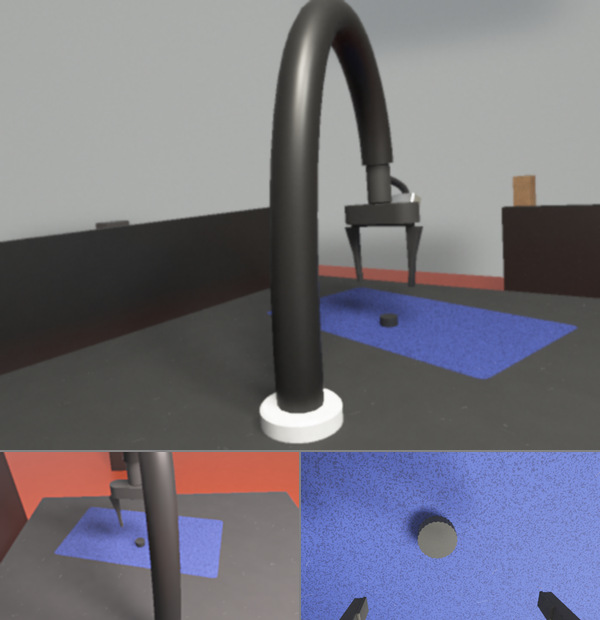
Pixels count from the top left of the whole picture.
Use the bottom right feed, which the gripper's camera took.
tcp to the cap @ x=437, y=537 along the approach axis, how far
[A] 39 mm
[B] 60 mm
[B]
